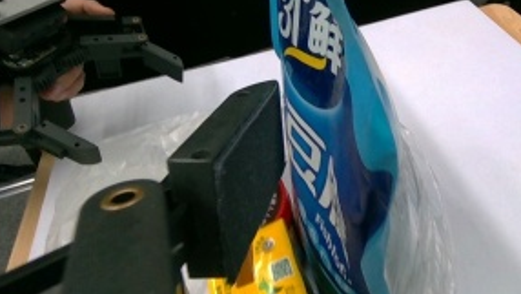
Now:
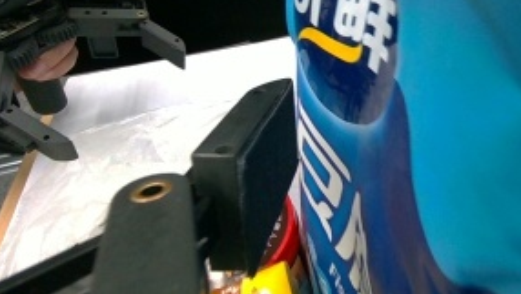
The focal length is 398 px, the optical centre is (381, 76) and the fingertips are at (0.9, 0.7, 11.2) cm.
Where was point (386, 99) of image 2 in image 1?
[341, 91]
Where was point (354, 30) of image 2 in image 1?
[320, 48]
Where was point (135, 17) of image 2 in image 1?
[137, 40]
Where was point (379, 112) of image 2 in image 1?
[339, 100]
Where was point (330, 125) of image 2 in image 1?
[310, 112]
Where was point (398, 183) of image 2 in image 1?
[350, 143]
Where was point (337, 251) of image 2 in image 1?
[320, 203]
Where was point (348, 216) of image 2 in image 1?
[326, 175]
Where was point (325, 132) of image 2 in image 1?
[306, 118]
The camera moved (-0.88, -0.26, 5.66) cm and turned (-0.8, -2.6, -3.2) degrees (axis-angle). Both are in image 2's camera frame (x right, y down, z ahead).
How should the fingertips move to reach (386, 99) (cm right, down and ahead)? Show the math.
Match in image 1: (341, 91)
Lens distortion: small
Corrected for the turn = (341, 91) rotated by (0.8, 2.6, 3.2) degrees = (359, 84)
Shift in x = 359 - 386 = -27 px
Pixels from centre = 359 - 381 = -22 px
Depth = (focal length · move right - pixels from centre · move ahead) / shift = (398 · (-0.88) - (-22) · 5.66) / (-27) = (-350.24 - (-124.52)) / (-27) = -225.72 / (-27) = 8.4 cm
Right of the camera = (x - centre x) · depth / focal length = (386 - 381) · 8.4 / 398 = 0.1 cm
Down from the camera = (y - centre y) · depth / focal length = (99 - 76) · 8.4 / 398 = 0.5 cm
From the fingertips = (right, down, depth) - fingertips = (0.1, 0.5, 8.4) - (0.9, 0.7, 11.2) = (-0.8, -0.2, -2.8) cm
If I closed now, would that point be between the fingertips? maybe
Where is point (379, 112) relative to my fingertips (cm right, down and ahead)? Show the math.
Match in image 1: (339, 100)
Lens distortion: small
Corrected for the turn = (339, 100) rotated by (0.8, 2.6, 3.2) degrees = (356, 92)
Shift in x = 356 - 379 = -23 px
Pixels from centre = 356 - 381 = -25 px
Depth = (focal length · move right - pixels from centre · move ahead) / shift = (398 · (-0.88) - (-25) · 5.66) / (-23) = (-350.24 - (-141.5)) / (-23) = -208.74 / (-23) = 9.1 cm
Right of the camera = (x - centre x) · depth / focal length = (379 - 381) · 9.1 / 398 = 0.0 cm
Down from the camera = (y - centre y) · depth / focal length = (112 - 76) · 9.1 / 398 = 0.8 cm
From the fingertips = (right, down, depth) - fingertips = (0.0, 0.8, 9.1) - (0.9, 0.7, 11.2) = (-0.9, 0.1, -2.1) cm
If I closed now, would that point be between the fingertips? yes
